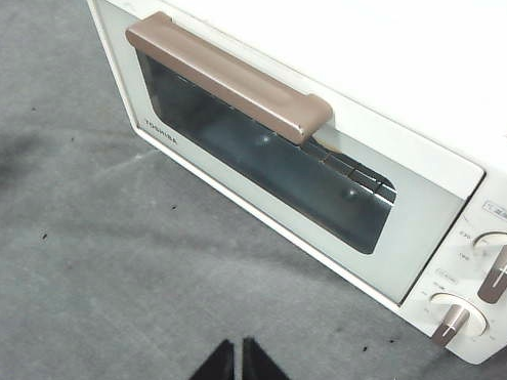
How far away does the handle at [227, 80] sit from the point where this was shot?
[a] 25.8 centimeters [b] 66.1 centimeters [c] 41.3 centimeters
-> a
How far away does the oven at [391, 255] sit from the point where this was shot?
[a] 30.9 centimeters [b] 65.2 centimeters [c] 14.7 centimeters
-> a
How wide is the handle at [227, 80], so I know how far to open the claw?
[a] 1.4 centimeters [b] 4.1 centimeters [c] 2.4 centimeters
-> c
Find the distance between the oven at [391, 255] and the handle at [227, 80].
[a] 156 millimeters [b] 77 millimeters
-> a
